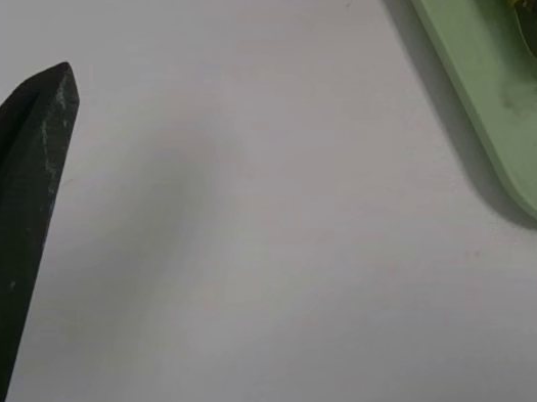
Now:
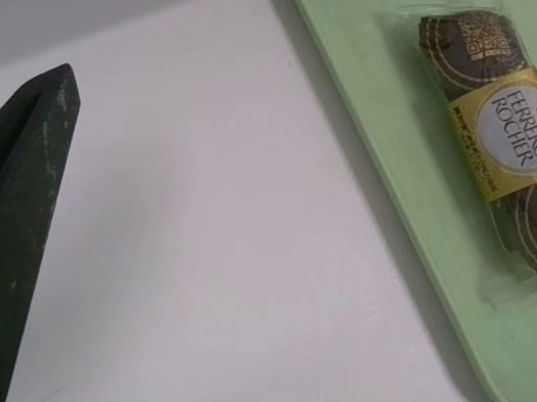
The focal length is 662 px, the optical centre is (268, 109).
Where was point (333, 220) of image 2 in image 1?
[351, 24]
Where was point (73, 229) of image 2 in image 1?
[82, 26]
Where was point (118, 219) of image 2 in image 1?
[128, 17]
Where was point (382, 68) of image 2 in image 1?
out of view
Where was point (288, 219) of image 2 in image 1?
[305, 21]
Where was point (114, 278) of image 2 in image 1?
[124, 74]
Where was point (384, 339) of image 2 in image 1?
[402, 140]
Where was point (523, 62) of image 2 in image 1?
out of view
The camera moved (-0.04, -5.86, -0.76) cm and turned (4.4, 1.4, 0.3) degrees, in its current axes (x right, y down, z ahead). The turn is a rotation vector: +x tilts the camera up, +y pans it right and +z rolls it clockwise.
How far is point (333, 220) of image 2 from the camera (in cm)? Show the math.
Same point in image 1: (351, 24)
Lens distortion: small
With the camera's turn undone = (351, 24) rotated by (-4.4, -1.4, -0.3) degrees = (334, 75)
Parallax in y = 75 - 220 = -145 px
Pixels from centre = 75 - 109 = -34 px
Depth = (focal length * move down - pixels from centre * move ahead) / parallax = (662 * (-5.86) - (-34) * (-0.76)) / (-145) = (-3879.32 - 25.84) / (-145) = -3905.16 / (-145) = 26.9 cm
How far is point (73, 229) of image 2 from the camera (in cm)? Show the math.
Same point in image 1: (82, 26)
Lens distortion: small
With the camera's turn undone = (82, 26) rotated by (-4.4, -1.4, -0.3) degrees = (65, 78)
Parallax in y = 78 - 229 = -151 px
Pixels from centre = 78 - 109 = -31 px
Depth = (focal length * move down - pixels from centre * move ahead) / parallax = (662 * (-5.86) - (-31) * (-0.76)) / (-151) = (-3879.32 - 23.56) / (-151) = -3902.88 / (-151) = 25.8 cm
